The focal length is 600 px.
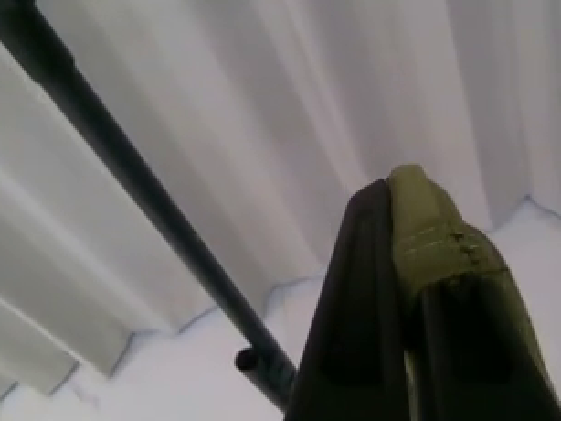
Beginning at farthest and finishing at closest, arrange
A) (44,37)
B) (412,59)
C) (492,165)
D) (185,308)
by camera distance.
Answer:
(185,308) > (492,165) > (412,59) > (44,37)

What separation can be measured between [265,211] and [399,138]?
0.333 meters

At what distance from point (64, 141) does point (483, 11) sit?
77.1cm

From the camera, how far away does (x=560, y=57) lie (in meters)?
1.043

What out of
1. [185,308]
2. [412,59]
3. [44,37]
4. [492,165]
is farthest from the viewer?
[185,308]

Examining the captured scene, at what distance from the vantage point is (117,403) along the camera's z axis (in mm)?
1493

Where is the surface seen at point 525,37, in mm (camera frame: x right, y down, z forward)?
(450, -317, 1045)

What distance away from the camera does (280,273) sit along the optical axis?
1501 millimetres

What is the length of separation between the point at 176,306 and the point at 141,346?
165 mm

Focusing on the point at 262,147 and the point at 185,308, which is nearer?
the point at 262,147

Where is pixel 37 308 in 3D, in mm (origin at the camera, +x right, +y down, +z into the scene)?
(-528, 215, 1362)

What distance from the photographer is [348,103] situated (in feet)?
3.569

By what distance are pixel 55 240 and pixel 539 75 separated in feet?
3.426

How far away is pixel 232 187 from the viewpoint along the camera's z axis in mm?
1271

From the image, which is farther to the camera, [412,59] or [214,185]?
[214,185]

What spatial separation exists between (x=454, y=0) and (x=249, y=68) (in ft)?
1.201

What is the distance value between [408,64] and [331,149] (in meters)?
0.227

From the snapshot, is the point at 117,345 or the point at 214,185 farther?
the point at 117,345

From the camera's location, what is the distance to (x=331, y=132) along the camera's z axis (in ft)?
3.778

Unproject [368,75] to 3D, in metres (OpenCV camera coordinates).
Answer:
(0.165, -0.248, 1.083)

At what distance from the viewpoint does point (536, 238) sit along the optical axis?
1.354 metres

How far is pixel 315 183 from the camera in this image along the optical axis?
4.174 feet

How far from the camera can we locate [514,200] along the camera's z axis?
4.538 feet
